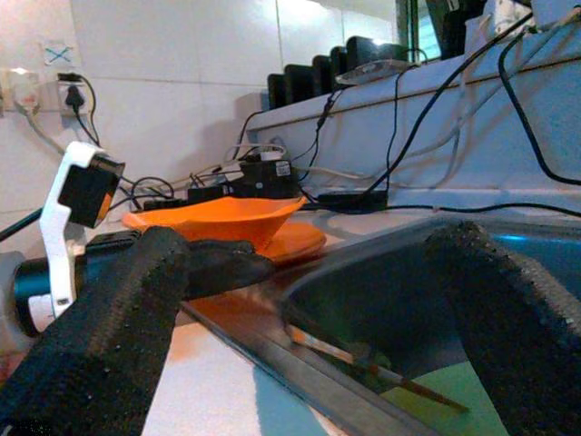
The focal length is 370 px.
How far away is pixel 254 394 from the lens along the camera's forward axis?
0.579 ft

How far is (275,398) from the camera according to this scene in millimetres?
171

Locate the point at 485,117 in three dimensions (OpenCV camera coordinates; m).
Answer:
(0.280, -0.137, 0.525)

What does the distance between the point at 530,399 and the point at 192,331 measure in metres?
0.228

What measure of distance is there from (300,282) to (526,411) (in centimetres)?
27.7

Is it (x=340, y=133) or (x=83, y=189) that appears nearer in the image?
(x=83, y=189)

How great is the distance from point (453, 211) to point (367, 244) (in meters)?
0.210

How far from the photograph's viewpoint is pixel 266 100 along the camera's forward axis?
1.030 metres

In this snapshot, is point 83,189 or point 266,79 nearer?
point 83,189

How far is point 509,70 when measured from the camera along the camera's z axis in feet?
1.542

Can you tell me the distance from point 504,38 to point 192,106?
69.6 cm

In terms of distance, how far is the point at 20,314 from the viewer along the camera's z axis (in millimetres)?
213

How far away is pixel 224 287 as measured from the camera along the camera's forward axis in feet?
0.846

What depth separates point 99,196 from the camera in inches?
8.91

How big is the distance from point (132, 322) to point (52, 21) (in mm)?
925

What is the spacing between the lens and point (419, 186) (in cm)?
63.6

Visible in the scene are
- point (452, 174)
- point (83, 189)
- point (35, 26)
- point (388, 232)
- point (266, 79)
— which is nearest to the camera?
point (83, 189)

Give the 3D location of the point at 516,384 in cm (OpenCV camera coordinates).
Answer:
(4.3, 3.3, 6.9)

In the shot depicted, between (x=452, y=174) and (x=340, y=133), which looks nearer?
(x=452, y=174)

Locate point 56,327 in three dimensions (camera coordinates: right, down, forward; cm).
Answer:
(-4.0, 2.0, 6.2)

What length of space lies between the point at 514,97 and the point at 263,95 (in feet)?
2.319

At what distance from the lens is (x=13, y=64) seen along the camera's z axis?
27.96 inches

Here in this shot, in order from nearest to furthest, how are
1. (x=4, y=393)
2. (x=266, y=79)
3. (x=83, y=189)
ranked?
(x=4, y=393), (x=83, y=189), (x=266, y=79)
